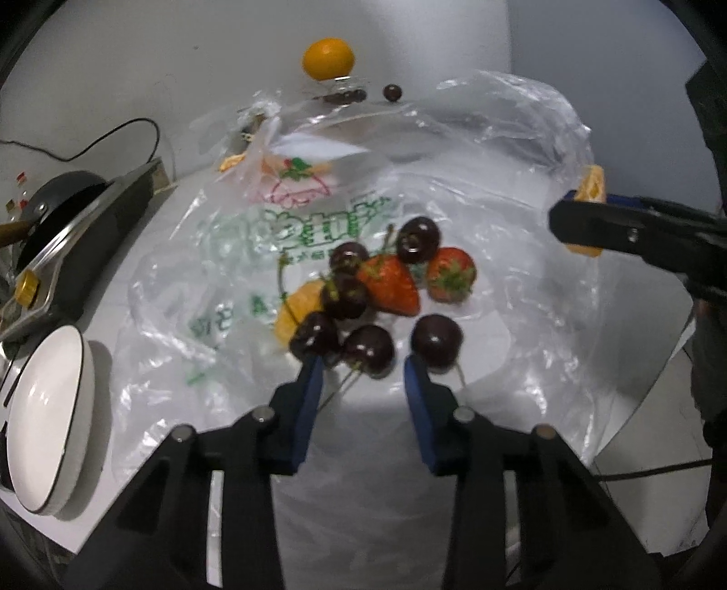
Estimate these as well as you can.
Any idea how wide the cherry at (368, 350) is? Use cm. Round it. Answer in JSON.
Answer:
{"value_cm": 3}
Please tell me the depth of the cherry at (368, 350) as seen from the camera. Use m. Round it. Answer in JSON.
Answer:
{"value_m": 0.13}
